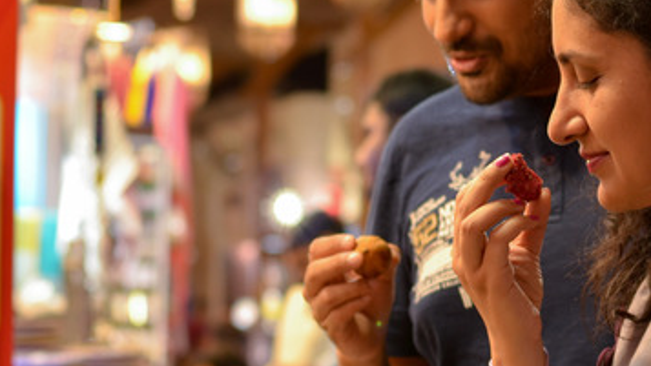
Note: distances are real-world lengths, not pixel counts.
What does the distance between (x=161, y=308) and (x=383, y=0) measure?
2788mm

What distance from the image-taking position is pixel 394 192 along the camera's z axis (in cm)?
227

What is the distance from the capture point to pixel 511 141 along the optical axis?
6.85ft

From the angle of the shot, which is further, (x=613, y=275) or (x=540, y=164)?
(x=540, y=164)

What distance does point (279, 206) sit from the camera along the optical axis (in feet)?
75.3

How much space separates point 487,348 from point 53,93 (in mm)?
4718

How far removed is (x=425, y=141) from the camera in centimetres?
222

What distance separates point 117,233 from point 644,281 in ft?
24.8

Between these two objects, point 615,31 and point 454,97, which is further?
point 454,97

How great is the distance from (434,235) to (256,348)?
2058cm

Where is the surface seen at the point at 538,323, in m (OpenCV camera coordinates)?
(0.25, 0.17, 1.67)

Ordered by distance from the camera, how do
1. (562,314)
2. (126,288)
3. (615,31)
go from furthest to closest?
(126,288)
(562,314)
(615,31)

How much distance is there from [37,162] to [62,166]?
0.23 meters

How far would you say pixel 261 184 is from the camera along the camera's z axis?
25.6m

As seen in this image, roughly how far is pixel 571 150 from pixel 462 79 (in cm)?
19

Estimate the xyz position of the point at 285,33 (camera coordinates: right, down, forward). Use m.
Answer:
(-0.37, -1.39, 13.29)

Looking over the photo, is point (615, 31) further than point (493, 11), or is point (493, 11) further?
point (493, 11)

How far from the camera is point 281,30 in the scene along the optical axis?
13210 mm

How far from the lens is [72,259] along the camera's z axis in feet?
21.9

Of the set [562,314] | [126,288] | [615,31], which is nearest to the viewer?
[615,31]

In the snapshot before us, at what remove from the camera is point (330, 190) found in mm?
20736

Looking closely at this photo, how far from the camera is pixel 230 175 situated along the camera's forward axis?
29.6m

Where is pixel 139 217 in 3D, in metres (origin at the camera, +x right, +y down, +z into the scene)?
(-1.24, 0.23, 9.49)
